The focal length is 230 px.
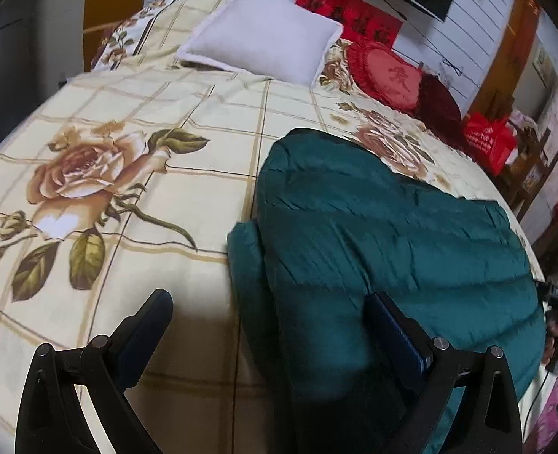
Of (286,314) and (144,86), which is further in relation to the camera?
(144,86)

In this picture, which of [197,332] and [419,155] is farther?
[419,155]

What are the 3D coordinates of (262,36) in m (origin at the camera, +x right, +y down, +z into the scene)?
(-0.039, -0.516, 0.480)

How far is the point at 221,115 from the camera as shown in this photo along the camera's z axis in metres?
0.317

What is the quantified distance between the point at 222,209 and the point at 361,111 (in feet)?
1.623

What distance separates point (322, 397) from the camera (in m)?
0.079

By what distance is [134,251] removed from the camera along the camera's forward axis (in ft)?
0.514

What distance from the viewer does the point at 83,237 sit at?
14.8cm

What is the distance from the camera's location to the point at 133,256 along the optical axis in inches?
6.06

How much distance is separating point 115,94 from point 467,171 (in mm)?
938

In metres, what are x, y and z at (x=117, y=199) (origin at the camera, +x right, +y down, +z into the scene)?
(-0.151, -0.026, 0.181)

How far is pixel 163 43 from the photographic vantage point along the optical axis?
485mm

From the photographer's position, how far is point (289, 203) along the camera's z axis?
0.501 feet

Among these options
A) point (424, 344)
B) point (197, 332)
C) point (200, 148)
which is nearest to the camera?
point (424, 344)

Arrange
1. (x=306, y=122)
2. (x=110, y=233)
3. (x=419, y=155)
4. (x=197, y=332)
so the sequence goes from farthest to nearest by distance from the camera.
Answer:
(x=419, y=155), (x=306, y=122), (x=110, y=233), (x=197, y=332)

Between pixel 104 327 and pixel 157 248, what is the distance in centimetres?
7.5

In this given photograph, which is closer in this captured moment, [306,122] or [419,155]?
[306,122]

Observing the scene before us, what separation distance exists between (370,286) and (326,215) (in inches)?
1.99

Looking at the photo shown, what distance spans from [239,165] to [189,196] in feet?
0.238

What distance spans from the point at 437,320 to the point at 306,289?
8.9 cm

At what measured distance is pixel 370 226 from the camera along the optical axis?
14.3 cm

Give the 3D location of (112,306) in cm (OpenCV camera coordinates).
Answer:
(-11.5, 5.5, 12.6)

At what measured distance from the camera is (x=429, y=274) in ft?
0.436
